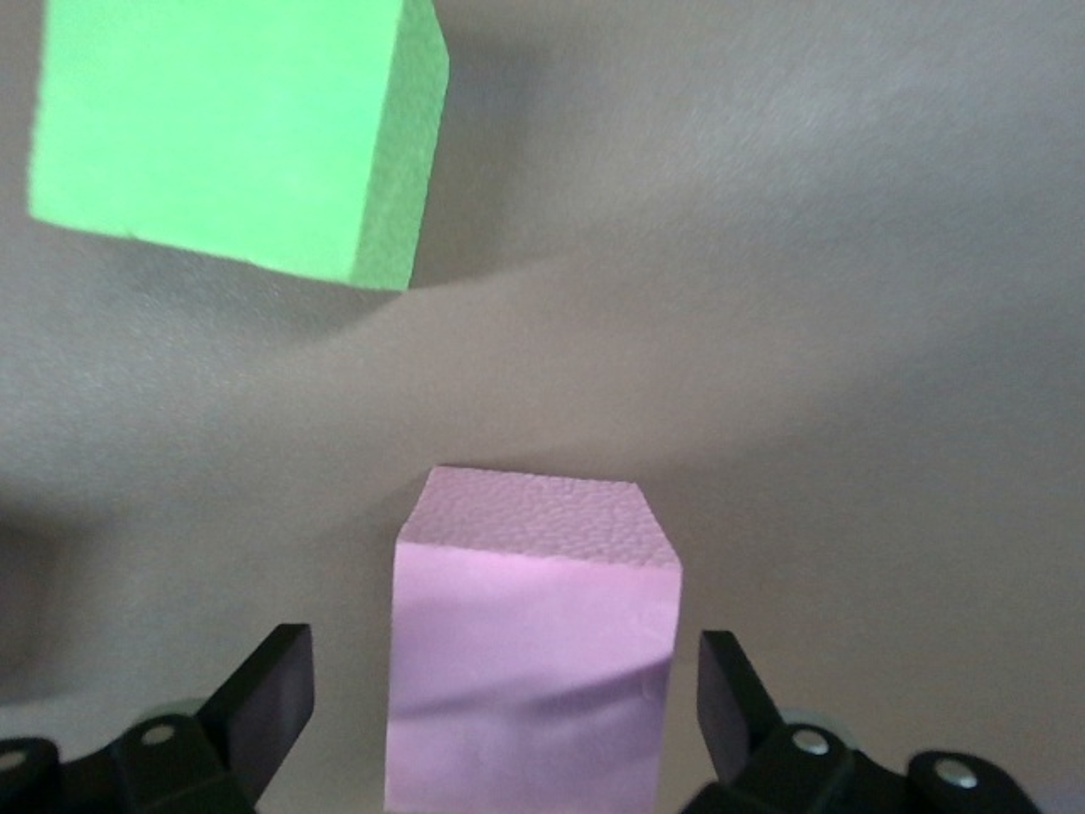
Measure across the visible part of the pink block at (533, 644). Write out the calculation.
Real size ≈ 5.7 cm
Opposite edges: (393, 639), (672, 650)
Apparent size = √((672 − 393)² + (650 − 639)²) = 279 px
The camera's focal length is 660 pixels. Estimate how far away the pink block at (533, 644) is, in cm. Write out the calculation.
Depth = focal length × real size ÷ apparent size = 660 × 5.7 ÷ 279 = 13.5 cm
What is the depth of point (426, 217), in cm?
17.6
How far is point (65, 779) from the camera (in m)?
0.100
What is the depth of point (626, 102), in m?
0.172
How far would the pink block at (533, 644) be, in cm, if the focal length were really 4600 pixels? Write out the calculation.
Depth = focal length × real size ÷ apparent size = 4600 × 5.7 ÷ 279 = 94.0 cm
